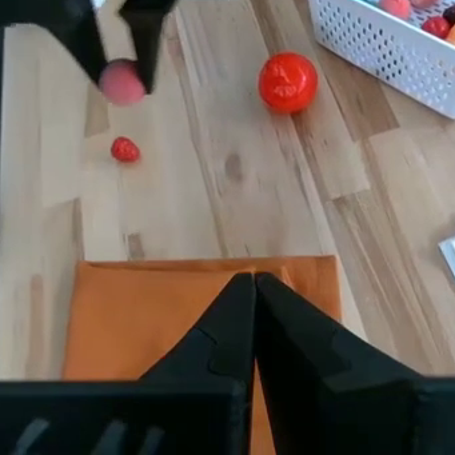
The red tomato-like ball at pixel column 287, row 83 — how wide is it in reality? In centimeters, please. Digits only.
5.4
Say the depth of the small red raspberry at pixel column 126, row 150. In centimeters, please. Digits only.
42.4
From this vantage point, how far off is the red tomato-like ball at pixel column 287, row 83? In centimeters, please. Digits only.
38.7
